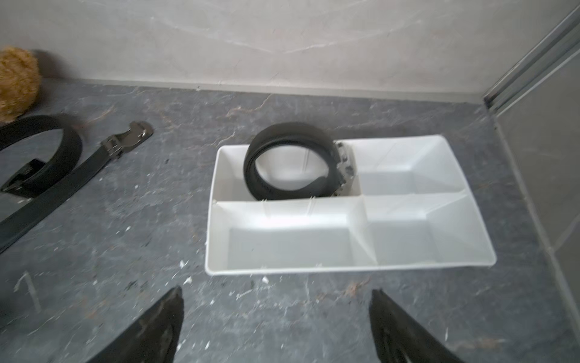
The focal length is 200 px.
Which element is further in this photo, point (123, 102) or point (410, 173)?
point (123, 102)

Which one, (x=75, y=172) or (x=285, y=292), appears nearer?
(x=285, y=292)

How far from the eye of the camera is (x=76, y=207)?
0.342 metres

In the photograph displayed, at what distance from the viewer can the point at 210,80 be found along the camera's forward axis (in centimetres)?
45.7

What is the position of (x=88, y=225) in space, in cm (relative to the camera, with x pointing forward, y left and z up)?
(32.8, 31.5, -6.6)

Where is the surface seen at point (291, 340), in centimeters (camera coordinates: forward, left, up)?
(26.0, -1.2, -18.9)

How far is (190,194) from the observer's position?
34.7 cm

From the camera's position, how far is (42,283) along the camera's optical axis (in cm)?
29.5

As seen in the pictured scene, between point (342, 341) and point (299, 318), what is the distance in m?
0.059

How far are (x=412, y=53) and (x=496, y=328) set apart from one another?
413 mm

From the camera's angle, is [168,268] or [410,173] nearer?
[168,268]

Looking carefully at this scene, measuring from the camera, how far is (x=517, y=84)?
382 mm

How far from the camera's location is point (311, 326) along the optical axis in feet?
0.870

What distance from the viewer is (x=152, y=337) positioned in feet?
0.208

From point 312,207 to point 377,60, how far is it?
31.0 centimetres

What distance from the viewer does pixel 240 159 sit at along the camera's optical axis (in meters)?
0.314

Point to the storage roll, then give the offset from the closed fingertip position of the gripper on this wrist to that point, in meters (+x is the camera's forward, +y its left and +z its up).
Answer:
(263, 148), offset (0.156, 0.024, 0.089)

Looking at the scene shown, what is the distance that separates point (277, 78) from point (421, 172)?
0.324m

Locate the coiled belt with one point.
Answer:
(291, 131)
